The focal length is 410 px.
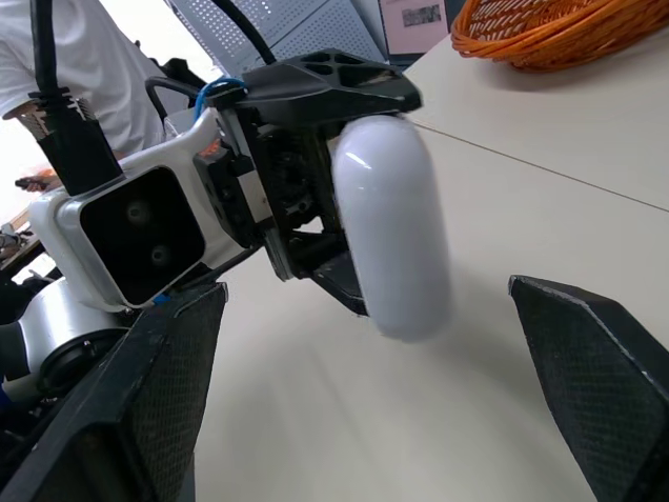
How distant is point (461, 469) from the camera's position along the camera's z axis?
9.08 inches

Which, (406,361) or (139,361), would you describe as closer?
(139,361)

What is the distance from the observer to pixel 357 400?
0.306m

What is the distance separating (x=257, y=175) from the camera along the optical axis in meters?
0.164

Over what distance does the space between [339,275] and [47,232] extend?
10.8cm

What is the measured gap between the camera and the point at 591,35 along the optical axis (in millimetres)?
388

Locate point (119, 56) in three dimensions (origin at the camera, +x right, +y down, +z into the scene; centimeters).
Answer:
(-62.9, -56.9, 119.2)

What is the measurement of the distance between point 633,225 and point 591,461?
10.43 inches

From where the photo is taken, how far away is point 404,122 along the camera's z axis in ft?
0.312

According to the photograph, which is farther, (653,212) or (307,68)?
(653,212)

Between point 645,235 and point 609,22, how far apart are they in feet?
0.764

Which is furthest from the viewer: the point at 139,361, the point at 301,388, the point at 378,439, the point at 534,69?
the point at 534,69

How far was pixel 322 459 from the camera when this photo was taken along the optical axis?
28.7 cm

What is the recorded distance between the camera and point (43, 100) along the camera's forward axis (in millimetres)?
139

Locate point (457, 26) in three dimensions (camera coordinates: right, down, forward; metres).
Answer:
(0.161, -0.294, 0.533)

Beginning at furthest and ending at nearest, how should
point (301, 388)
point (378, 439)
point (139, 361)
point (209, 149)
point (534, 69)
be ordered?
point (534, 69) > point (301, 388) > point (378, 439) > point (209, 149) > point (139, 361)

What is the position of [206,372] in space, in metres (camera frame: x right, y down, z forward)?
(-0.027, 0.026, 0.087)

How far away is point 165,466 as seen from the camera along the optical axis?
66 mm

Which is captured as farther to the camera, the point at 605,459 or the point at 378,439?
the point at 378,439

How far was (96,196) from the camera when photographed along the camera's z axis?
0.477 feet

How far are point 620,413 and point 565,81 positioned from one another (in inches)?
18.29

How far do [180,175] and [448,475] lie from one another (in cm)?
21.5
